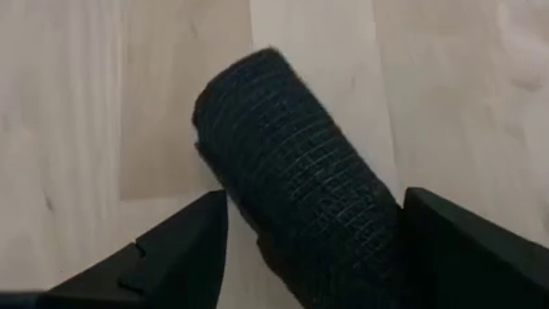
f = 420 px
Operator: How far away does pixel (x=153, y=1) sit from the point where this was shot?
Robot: The depth is 14.5 cm.
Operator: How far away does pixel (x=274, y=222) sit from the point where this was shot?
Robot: The depth is 10.2 cm.
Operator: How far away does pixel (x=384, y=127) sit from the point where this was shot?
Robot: The depth is 13.8 cm.
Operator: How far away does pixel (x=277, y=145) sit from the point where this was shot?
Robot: The depth is 10.0 cm.
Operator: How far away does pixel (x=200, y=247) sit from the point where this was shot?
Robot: The depth is 8.0 cm.
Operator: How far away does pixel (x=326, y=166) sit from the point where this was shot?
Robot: The depth is 10.0 cm.
